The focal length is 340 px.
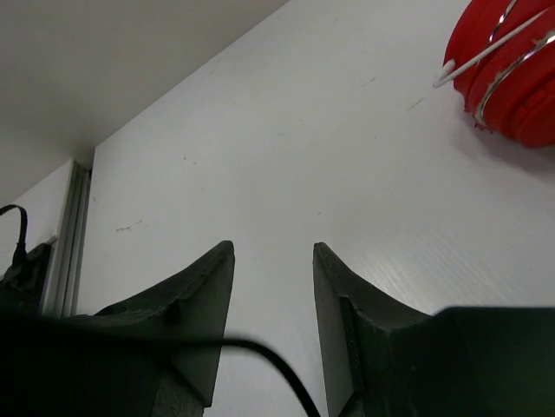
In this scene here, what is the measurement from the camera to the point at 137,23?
49.3 centimetres

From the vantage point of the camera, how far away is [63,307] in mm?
361

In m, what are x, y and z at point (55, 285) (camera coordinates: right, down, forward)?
(-0.269, 0.093, 0.395)

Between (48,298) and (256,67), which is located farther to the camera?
(256,67)

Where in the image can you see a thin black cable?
(260,352)

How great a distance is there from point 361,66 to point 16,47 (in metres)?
0.47

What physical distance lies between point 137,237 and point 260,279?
18.0 cm

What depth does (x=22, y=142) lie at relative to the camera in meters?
0.54

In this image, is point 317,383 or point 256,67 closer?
point 317,383

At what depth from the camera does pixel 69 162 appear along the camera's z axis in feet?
1.88

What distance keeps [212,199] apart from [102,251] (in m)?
0.15

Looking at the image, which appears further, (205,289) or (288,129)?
(288,129)

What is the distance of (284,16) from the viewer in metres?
0.52

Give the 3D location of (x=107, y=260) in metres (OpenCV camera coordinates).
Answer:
(-0.194, 0.059, 0.369)

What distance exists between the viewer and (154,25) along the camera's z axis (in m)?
0.50

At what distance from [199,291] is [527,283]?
0.17 meters

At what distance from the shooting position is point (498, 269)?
184 millimetres

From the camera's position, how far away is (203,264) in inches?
4.46
